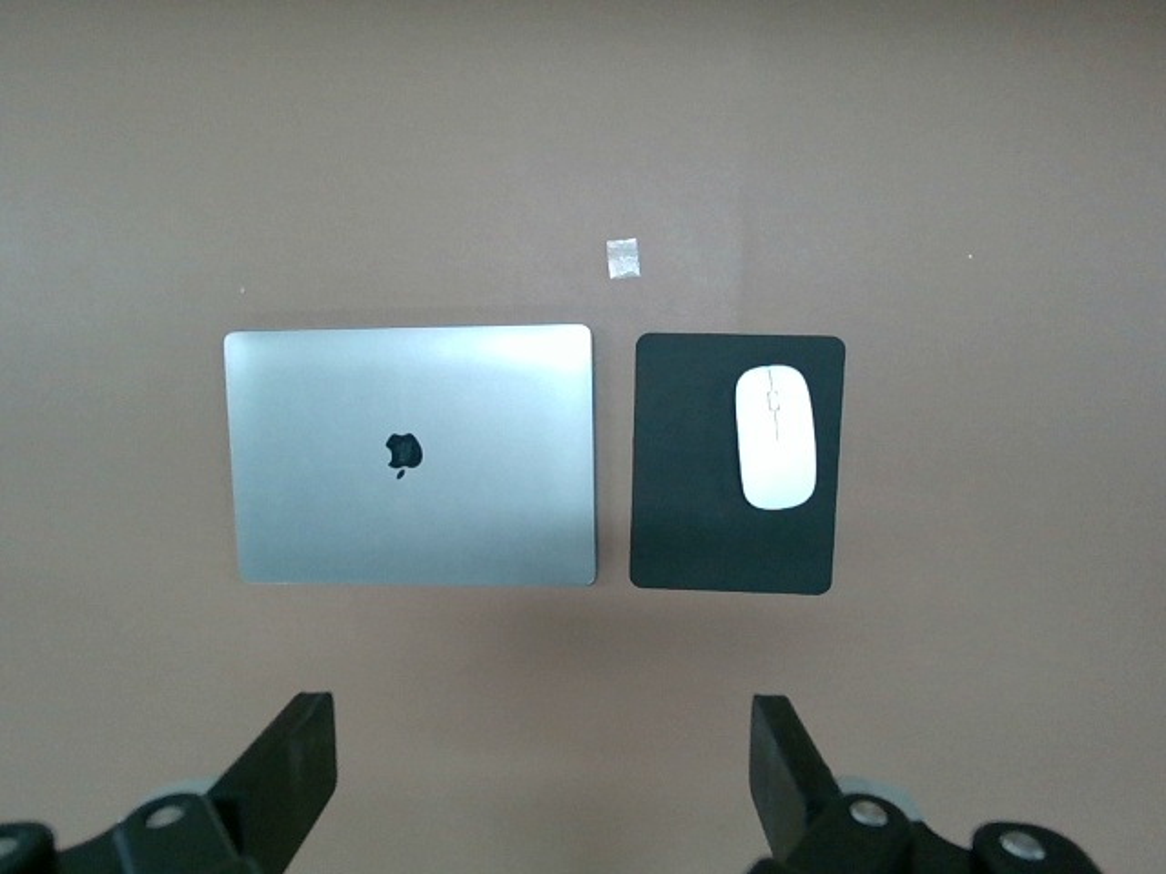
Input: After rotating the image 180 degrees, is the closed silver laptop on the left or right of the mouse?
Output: right
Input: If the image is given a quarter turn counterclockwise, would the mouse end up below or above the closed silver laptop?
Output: above
